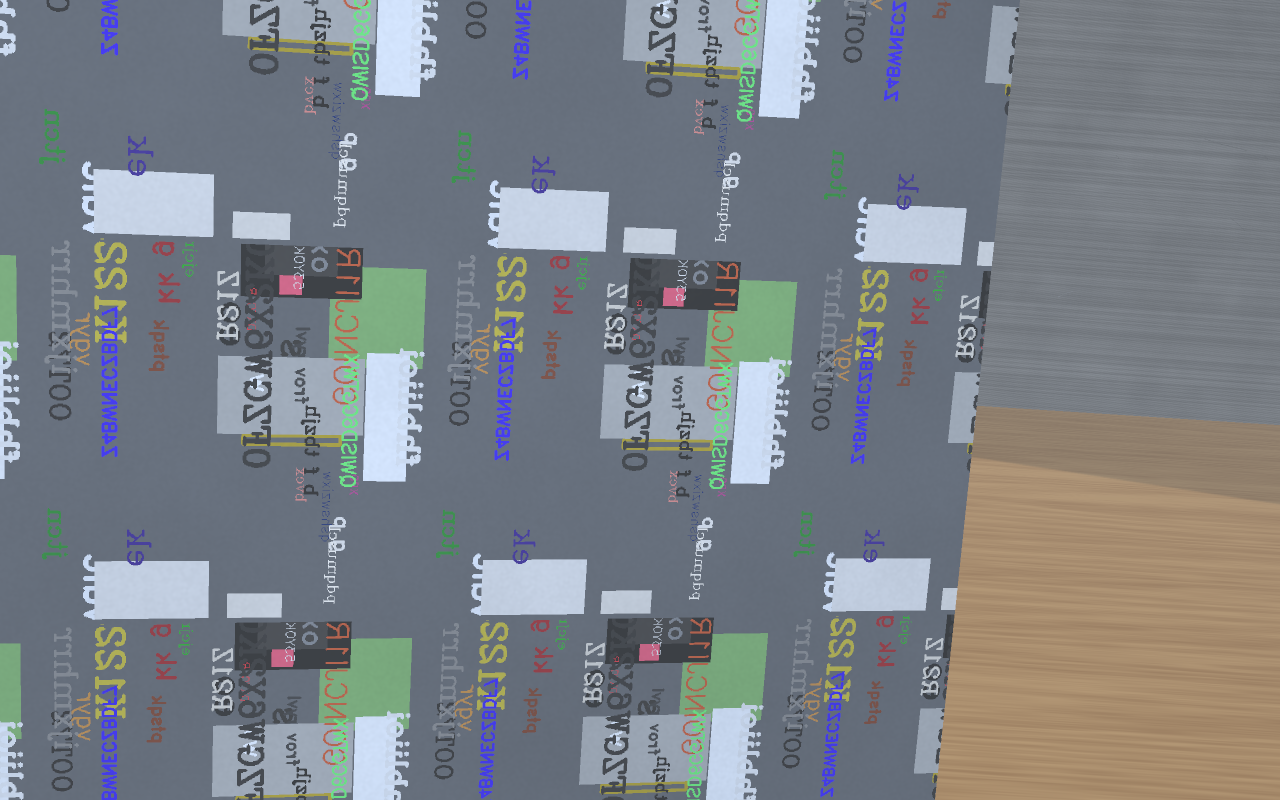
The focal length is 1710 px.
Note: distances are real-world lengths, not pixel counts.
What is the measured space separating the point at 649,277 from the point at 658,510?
1.50 inches

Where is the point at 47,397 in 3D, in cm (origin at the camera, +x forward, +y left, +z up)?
(25.4, 8.8, 0.0)

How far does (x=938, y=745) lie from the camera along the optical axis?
29.9cm

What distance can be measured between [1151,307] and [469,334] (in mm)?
796

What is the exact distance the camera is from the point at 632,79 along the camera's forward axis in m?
0.26

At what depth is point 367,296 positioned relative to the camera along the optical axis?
261 mm

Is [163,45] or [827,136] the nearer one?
[163,45]

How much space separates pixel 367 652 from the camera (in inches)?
10.74

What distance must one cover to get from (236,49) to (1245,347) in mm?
853

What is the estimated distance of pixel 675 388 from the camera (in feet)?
0.90

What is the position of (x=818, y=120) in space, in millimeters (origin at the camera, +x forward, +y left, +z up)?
(270, -28, 44)

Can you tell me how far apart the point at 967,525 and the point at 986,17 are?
1.336 ft

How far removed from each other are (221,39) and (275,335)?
0.145ft

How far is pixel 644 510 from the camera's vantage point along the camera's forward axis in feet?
0.91

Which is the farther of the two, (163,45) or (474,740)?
(474,740)

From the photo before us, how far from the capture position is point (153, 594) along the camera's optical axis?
26.3 cm

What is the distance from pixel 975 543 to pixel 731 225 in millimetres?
388

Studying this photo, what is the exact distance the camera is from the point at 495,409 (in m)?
0.27

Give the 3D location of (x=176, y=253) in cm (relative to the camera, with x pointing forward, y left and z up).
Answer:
(25.3, 6.9, 2.2)

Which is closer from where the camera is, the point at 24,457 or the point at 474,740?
the point at 24,457

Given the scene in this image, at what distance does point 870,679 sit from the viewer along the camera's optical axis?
0.29 m
